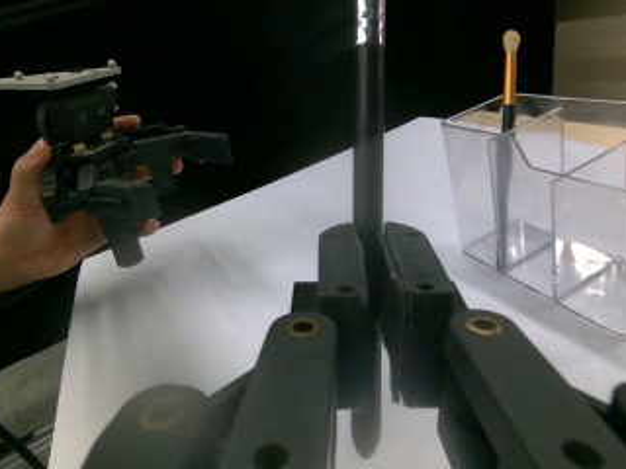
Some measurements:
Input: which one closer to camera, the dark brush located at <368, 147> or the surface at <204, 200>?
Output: dark brush located at <368, 147>
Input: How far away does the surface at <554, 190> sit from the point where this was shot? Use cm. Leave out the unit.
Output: 20.6
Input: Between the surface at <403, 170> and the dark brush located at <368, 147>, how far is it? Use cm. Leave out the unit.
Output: 39.8
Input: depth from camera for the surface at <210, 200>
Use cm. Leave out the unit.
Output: 100.4
